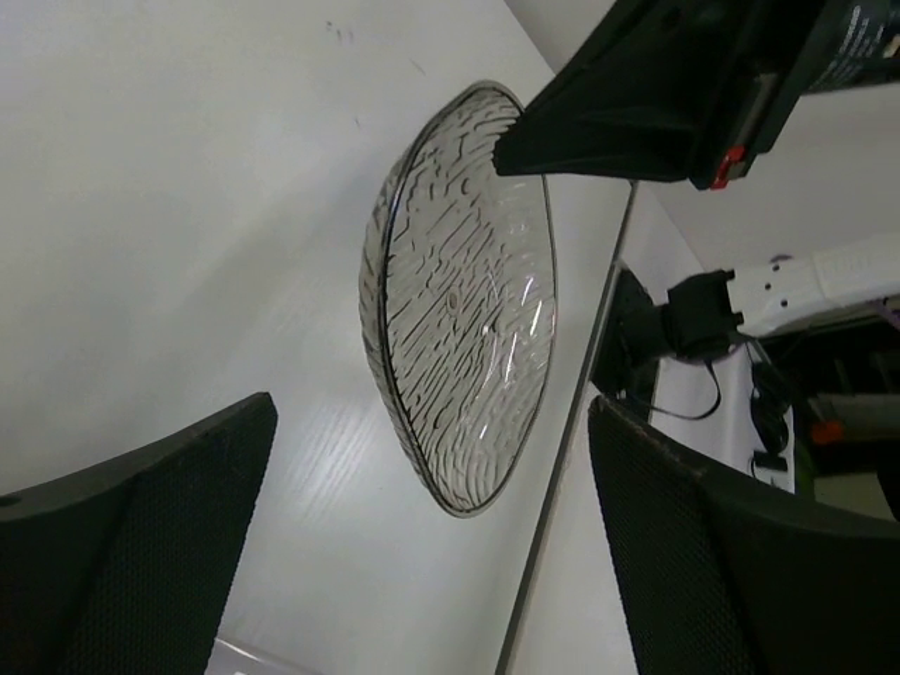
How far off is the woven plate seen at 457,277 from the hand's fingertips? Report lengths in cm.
7.4

